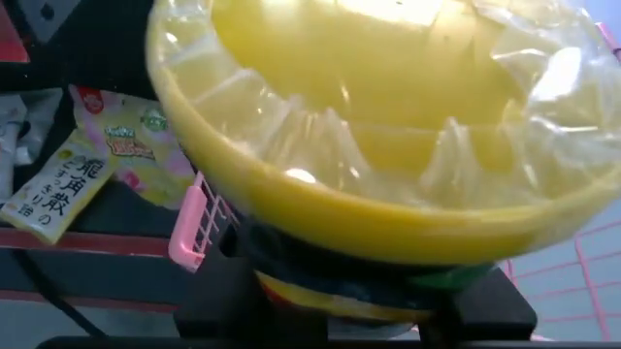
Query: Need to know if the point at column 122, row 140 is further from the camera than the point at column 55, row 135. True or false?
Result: false
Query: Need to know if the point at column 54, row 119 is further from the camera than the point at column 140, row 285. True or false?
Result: false
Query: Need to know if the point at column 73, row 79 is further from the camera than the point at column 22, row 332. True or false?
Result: false
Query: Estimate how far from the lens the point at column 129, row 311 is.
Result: 0.914 m
